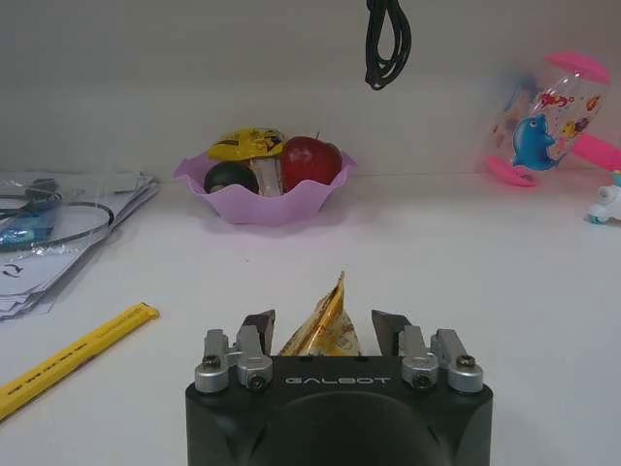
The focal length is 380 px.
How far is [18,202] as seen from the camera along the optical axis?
0.421 m

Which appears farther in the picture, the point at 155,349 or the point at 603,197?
the point at 603,197

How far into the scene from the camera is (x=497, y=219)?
44.6cm

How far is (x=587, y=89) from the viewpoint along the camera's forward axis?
0.468 m

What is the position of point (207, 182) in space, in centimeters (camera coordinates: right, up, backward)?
(-11.3, 6.1, -43.5)

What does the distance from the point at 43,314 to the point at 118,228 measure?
0.152 metres

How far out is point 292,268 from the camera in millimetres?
359

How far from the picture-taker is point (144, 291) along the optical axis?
0.326 meters

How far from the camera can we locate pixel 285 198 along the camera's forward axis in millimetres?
393

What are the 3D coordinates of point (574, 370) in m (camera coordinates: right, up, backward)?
(0.175, -0.088, -0.244)

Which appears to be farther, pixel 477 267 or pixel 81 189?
pixel 81 189

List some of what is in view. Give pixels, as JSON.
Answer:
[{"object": "crumpled gold foil wrapper", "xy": [320, 325]}]

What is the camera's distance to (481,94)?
1.806 feet

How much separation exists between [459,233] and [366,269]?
0.435 feet

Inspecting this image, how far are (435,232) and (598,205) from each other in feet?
0.611

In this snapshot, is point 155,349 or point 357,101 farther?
point 357,101

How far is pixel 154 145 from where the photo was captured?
556mm

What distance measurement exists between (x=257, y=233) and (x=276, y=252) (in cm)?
4.8
